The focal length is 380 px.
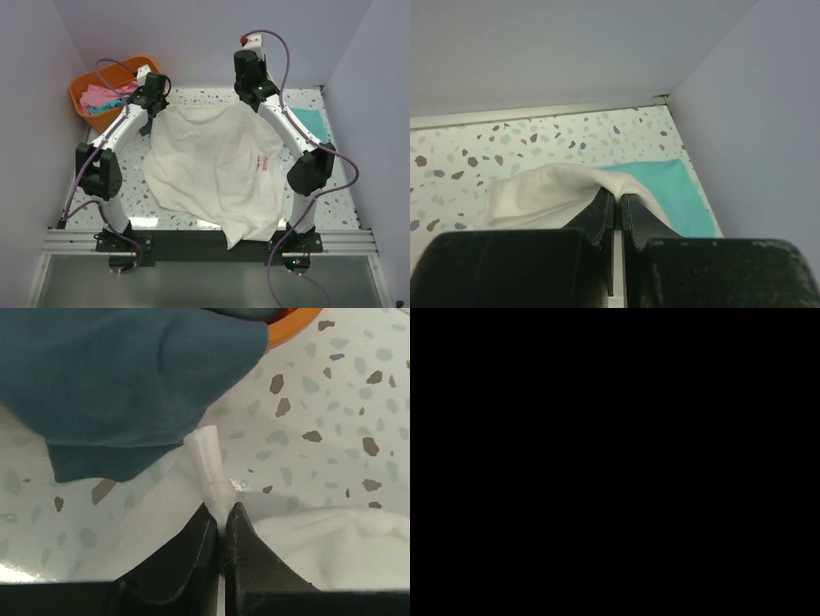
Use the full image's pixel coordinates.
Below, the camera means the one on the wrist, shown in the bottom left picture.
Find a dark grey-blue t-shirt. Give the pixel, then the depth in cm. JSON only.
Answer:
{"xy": [102, 356], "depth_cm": 15.9}

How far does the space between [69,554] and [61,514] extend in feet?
0.11

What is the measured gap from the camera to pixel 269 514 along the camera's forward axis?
34.6 cm

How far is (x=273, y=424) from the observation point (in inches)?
13.79

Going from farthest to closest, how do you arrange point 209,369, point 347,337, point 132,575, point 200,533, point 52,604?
point 347,337 > point 209,369 > point 200,533 > point 132,575 > point 52,604

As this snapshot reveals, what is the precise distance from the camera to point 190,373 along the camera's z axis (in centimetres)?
17.9

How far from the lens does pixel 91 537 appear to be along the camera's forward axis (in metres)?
0.33

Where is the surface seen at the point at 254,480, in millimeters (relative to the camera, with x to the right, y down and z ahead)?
(46, 17, 346)

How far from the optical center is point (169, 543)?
0.332 feet

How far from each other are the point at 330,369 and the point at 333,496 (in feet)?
0.41

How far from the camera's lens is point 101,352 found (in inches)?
6.23

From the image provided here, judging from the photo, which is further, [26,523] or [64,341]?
[26,523]

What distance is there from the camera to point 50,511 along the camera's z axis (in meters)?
0.33

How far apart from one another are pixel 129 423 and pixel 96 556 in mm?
171

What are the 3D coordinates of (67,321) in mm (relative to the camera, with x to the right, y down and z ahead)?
(-55, -57, 156)

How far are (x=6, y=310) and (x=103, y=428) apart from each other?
0.06 m

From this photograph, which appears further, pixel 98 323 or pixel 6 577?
pixel 6 577

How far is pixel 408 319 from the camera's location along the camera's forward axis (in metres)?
0.37
